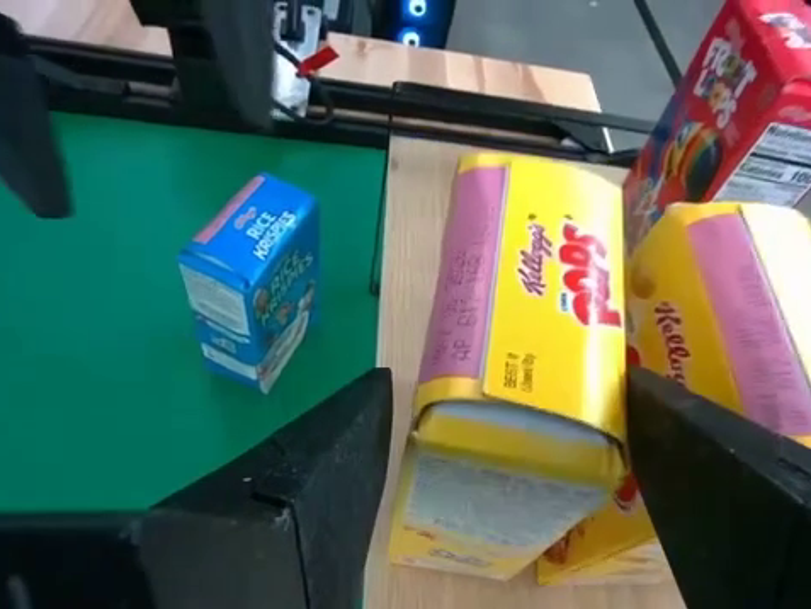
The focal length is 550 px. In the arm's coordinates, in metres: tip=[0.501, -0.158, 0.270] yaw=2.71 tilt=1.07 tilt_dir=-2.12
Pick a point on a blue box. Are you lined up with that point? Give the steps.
Blue box: at (252, 281)
Going straight down, the gripper lands at: (521, 396)
Gap right in the picture ≈ -0.092 m
Gap up in the picture ≈ 0.125 m
Picture right, in the arm's axes = (cos(yaw), sin(yaw)) = (cos(2.71), sin(2.71)) = (-0.908, 0.418)
Picture up, in the arm's axes = (-sin(yaw), cos(yaw)) = (-0.418, -0.908)
Move = gap right × picture right + gap up × picture up = -0.092 × (-0.908, 0.418) + 0.125 × (-0.418, -0.908) = (0.031, -0.152) m
Target = tip + move = (0.501, -0.158) + (0.031, -0.152) = (0.532, -0.310) m
Distance to move = √(0.031² + (-0.152)²) = 0.155 m
Lined up (within 0.02 m)? 0.155 ≥ 0.02, so no
